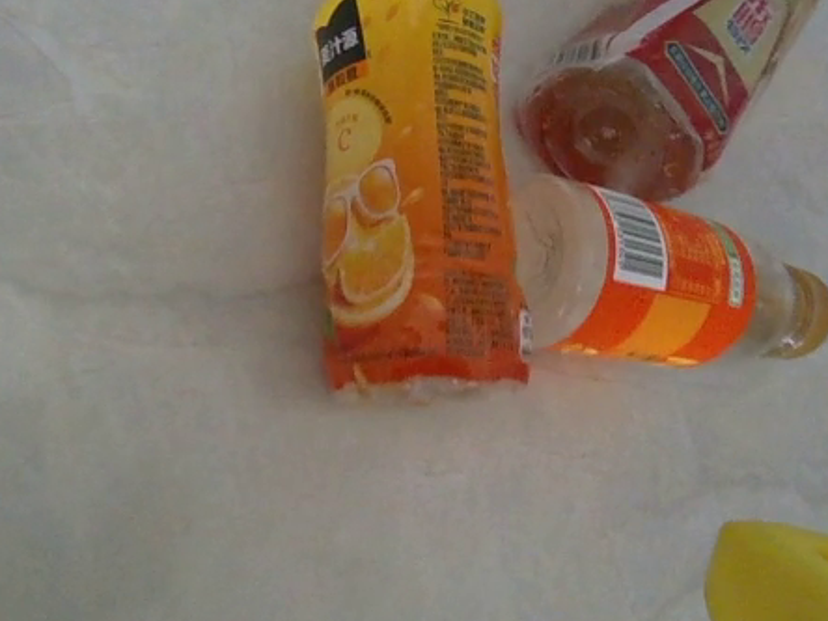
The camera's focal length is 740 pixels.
A scanner reads this picture one horizontal line at a time, beginning with the bottom line. Which of the orange-and-white label seen at x=662, y=284 or the red label seen at x=681, y=51 does it reach first?
The orange-and-white label

If objects in the photo were listed from top to bottom, which of the red label seen at x=681, y=51 or the orange-and-white label seen at x=662, y=284 would come earlier?
The red label

For the orange-and-white label seen at x=662, y=284 to switch to the other side of the gripper, must it move left or right in the camera's view?
Left

